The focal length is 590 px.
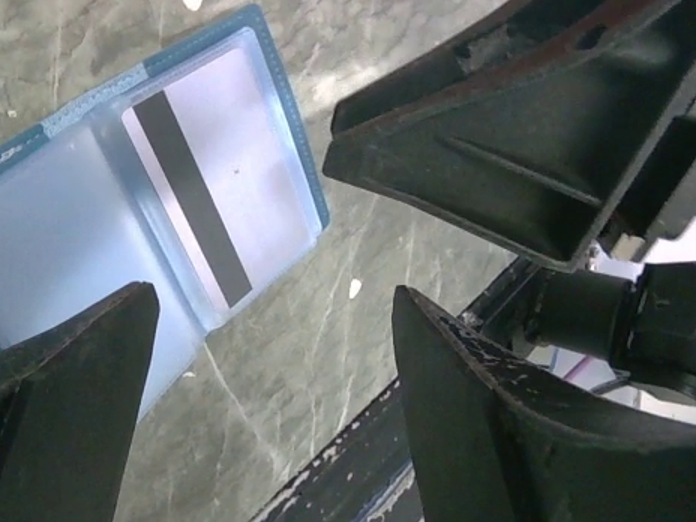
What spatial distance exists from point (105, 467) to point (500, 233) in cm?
12.5

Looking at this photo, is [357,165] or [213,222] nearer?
[357,165]

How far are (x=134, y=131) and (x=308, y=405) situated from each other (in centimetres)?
16.7

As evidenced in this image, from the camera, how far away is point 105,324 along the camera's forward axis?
0.380 ft

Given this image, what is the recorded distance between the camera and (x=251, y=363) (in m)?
0.257

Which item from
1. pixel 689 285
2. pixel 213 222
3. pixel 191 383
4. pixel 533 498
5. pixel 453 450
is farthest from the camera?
pixel 689 285

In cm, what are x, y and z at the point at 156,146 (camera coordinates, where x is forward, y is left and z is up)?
(18.7, 6.3, 3.8)

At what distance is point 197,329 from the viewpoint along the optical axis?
8.63 inches

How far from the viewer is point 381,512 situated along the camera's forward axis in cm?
35.8

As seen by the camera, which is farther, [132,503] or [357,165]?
[132,503]

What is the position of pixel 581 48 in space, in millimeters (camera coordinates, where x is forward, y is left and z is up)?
(148, -58, 53)

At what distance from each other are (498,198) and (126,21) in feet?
0.432

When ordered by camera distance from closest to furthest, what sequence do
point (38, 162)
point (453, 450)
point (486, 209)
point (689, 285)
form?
point (453, 450)
point (38, 162)
point (486, 209)
point (689, 285)

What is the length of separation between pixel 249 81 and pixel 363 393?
0.616 ft

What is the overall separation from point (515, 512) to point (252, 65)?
0.178 meters

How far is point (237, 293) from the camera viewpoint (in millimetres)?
227

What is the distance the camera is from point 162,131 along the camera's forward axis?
18.8 cm

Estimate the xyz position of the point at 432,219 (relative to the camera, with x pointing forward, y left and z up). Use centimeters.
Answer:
(35.0, -4.9, 2.4)

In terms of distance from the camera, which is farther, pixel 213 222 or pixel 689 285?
pixel 689 285

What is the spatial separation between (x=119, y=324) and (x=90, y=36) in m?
0.103

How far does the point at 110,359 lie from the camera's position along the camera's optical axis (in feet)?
0.382

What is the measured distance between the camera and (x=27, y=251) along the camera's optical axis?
6.33 inches

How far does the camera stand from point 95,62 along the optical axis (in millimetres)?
177
